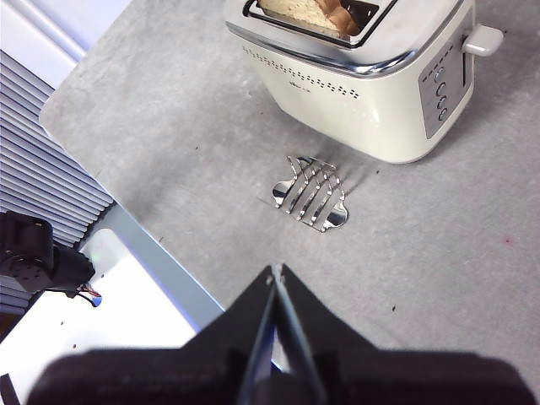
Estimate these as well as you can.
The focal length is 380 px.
Compared with the jaws, is the pale stub at pixel (483,40) on the left or the right? Use a full sentence.
Answer: In this image, the pale stub at pixel (483,40) sits on the gripper's right.
Compared with the jaws, is the rack at pixel (311,194) on the left or the right? Use a full sentence.
Answer: In this image, the rack at pixel (311,194) sits on the gripper's right.
How far does the arm still need to advance before the fingertips are even with the rack at pixel (311,194) in centimeters? Use a full sentence.
Answer: Measured along the approach axis, the fingertips are short of the rack at pixel (311,194) by 35.3 centimeters.
